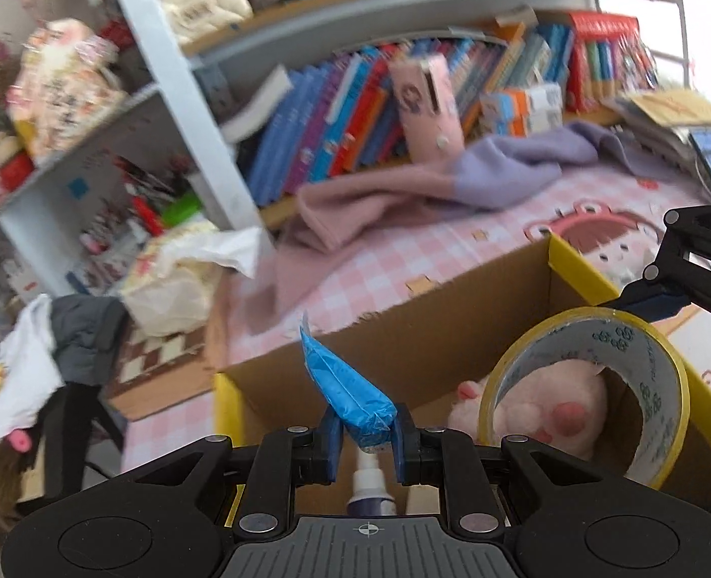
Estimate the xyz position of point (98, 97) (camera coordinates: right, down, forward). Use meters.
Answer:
(-0.330, -0.254, 0.353)

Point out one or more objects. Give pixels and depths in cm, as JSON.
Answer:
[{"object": "blue packet", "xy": [348, 386], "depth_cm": 13.3}]

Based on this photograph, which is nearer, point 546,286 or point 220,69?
point 546,286

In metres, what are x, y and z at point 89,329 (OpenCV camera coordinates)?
(-0.406, 0.051, 0.466)

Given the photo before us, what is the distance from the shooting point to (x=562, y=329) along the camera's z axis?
0.13m

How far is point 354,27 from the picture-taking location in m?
0.58

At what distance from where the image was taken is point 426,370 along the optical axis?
259 mm

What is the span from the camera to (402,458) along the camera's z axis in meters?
0.09

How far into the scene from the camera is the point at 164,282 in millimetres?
346

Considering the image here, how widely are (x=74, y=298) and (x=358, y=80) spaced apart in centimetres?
56.0

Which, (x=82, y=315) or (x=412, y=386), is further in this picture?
(x=82, y=315)

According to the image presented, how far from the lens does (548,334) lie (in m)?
0.13

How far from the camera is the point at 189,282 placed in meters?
0.35

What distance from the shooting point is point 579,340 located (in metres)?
0.14

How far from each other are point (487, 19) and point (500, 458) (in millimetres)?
792

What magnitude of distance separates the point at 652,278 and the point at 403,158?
0.51 meters

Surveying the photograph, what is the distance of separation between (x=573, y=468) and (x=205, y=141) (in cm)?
49.2

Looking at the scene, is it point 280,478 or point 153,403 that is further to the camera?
point 153,403
